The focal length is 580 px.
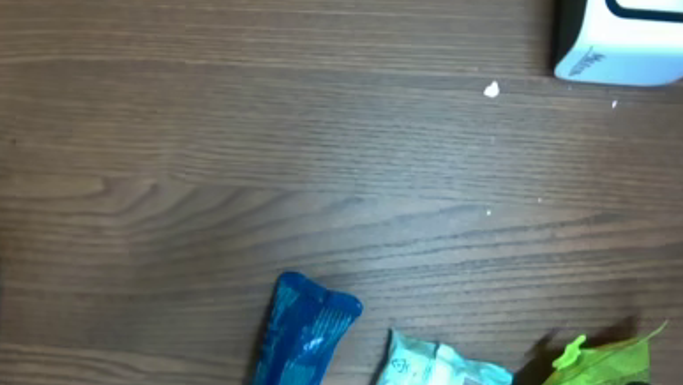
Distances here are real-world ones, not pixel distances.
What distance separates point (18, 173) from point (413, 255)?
0.29m

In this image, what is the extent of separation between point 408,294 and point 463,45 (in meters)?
0.19

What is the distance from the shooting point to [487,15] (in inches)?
17.06

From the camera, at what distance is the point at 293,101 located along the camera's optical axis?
0.42 metres

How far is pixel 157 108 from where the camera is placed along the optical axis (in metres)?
0.41

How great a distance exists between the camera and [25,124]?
40.8 cm

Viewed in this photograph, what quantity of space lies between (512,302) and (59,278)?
1.070 feet

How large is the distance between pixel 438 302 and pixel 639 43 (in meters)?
0.21

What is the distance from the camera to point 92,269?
0.40 meters

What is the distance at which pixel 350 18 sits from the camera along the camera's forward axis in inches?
16.85

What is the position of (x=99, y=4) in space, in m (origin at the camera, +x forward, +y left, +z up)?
(0.419, 0.181, 0.140)

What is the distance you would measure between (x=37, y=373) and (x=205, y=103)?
0.752 feet

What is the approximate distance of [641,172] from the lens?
1.404 feet

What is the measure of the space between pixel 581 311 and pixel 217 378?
263 millimetres

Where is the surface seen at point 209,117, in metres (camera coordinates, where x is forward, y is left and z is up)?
(0.415, 0.097, 0.055)

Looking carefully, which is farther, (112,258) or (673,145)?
(673,145)

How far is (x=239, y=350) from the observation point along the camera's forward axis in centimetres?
40.0

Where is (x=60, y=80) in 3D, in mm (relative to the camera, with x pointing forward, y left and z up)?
(412, 208, 83)

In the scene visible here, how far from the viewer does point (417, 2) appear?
1.417 ft
